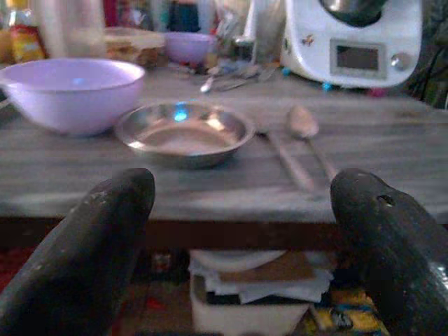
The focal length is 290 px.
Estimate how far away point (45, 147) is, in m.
0.302
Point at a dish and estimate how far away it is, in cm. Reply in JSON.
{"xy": [183, 130], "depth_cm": 34.4}
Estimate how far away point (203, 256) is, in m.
0.720
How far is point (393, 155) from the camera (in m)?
0.359
